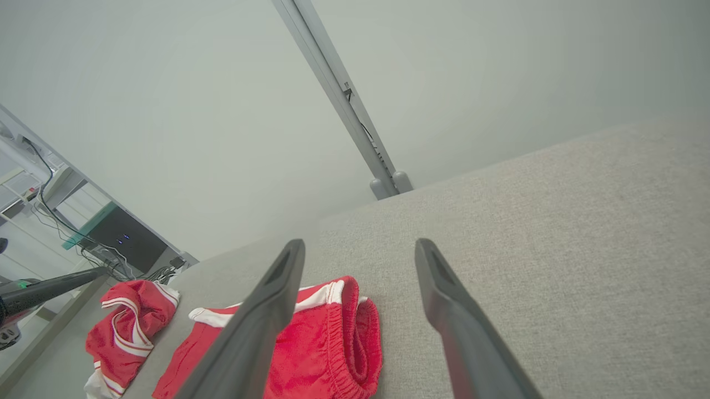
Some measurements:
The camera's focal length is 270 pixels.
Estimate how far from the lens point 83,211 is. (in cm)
217.1 centimeters
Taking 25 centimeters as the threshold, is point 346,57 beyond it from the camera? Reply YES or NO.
YES
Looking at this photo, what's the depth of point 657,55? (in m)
0.474 meters
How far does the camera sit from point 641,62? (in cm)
48.8 centimeters
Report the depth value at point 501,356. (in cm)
6.2 centimeters
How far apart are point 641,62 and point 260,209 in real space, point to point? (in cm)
101.9 centimeters
